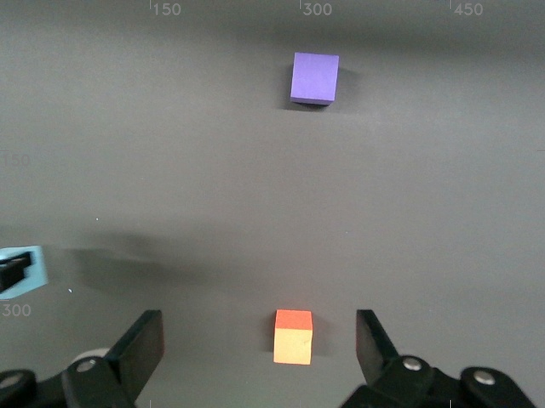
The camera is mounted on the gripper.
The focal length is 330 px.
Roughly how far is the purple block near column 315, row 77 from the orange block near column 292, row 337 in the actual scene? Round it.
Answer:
I'd say 40 centimeters.
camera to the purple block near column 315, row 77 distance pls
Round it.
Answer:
Approximately 46 centimeters.
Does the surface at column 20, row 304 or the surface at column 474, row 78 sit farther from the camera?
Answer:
That's the surface at column 20, row 304.
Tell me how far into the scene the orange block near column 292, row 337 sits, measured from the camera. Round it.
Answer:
The camera is 53 centimeters from the orange block near column 292, row 337.
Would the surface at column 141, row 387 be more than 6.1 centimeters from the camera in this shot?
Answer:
Yes
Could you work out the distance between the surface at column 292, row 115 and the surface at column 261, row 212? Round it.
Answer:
roughly 17 centimeters
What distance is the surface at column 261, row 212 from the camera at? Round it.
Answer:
56 centimeters, roughly.
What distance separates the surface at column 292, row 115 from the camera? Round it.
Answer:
About 52 centimeters from the camera.
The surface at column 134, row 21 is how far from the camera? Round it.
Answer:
Around 51 centimeters.
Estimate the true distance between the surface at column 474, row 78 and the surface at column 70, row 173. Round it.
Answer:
approx 68 centimeters
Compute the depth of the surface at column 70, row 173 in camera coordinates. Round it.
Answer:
Its depth is about 56 centimeters.
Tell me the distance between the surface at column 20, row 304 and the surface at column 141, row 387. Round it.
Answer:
Estimated: 66 centimeters.
